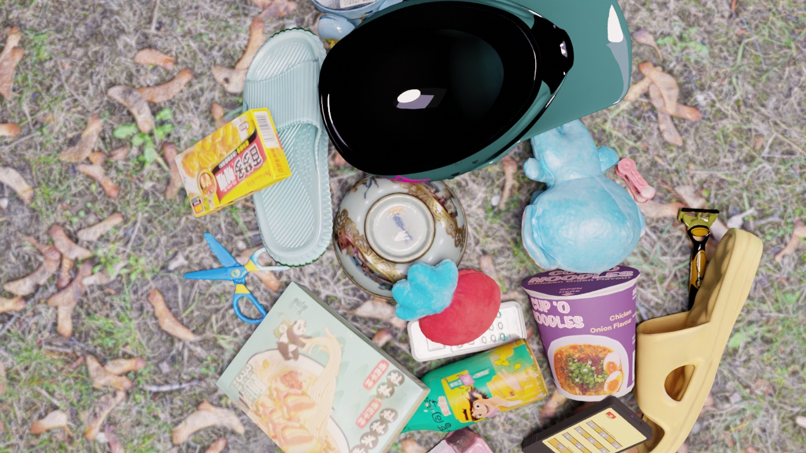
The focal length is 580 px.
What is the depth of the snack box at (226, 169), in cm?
62.7
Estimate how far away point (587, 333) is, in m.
0.557
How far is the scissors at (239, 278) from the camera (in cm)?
67.2
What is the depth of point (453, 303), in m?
0.577
